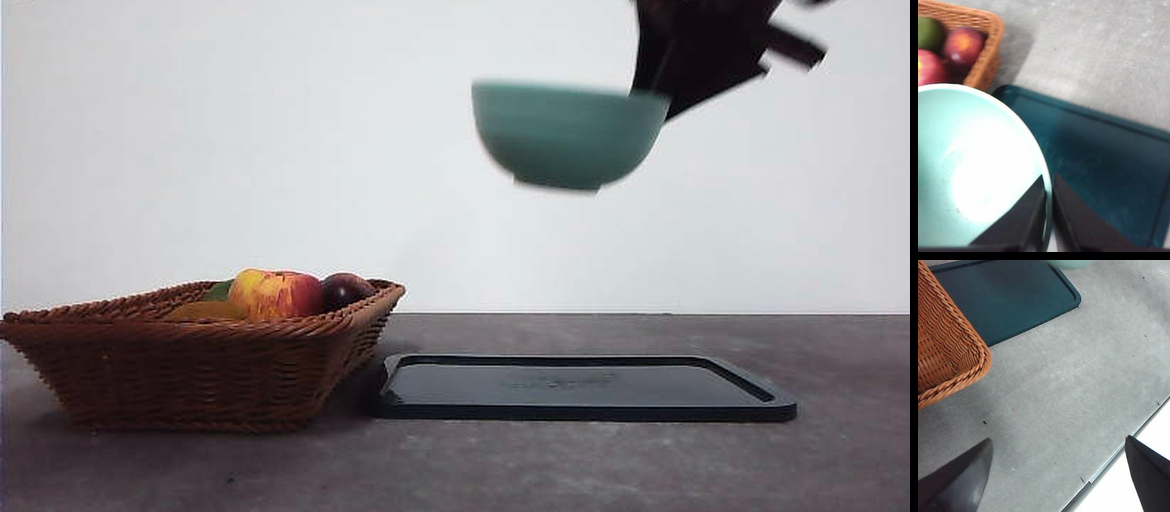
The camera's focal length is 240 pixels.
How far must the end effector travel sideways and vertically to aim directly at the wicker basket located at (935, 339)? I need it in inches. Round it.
left by 7 inches, up by 1 inch
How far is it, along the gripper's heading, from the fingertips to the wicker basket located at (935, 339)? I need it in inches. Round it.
9 inches
